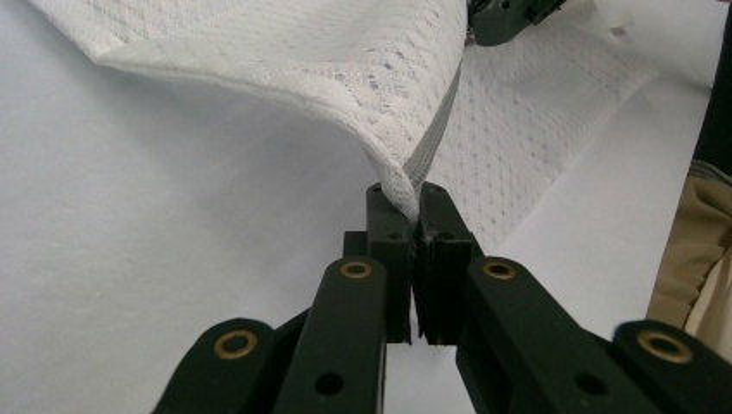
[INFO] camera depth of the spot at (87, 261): 10.5 centimetres.
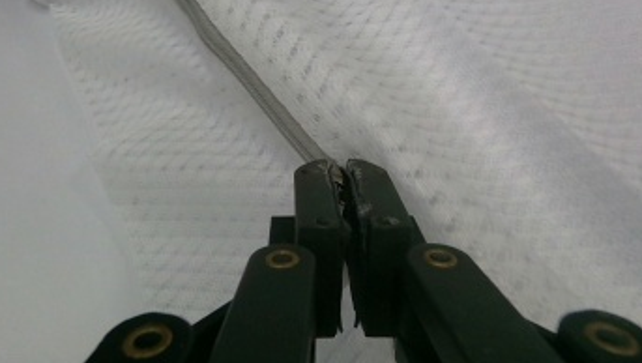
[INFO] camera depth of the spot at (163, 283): 13.5 centimetres.
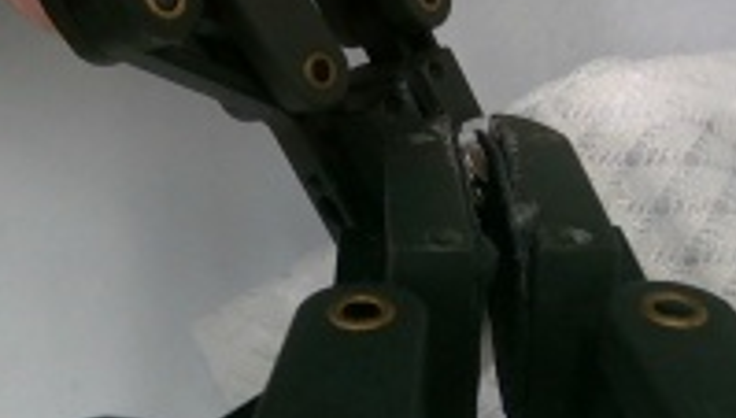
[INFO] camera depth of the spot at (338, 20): 12.7 centimetres.
